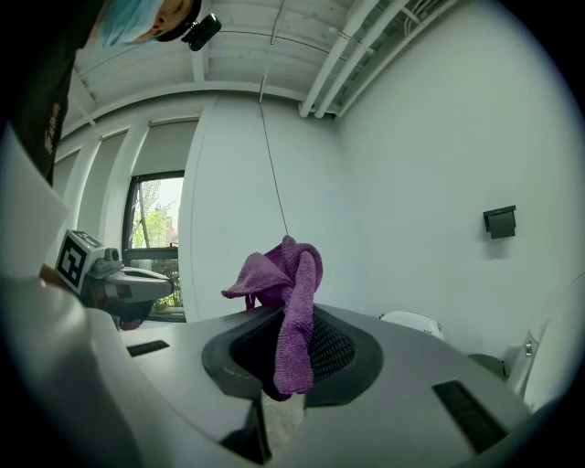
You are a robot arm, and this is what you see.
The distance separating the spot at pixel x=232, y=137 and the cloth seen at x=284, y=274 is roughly 139.8 centimeters.
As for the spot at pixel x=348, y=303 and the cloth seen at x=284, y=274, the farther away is the spot at pixel x=348, y=303.
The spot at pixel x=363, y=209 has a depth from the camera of 124.7 centimeters.
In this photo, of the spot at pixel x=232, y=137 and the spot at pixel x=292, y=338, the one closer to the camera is the spot at pixel x=292, y=338.
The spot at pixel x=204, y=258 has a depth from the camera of 84.9 centimeters.
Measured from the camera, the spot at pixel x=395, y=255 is 94.0 centimeters away.
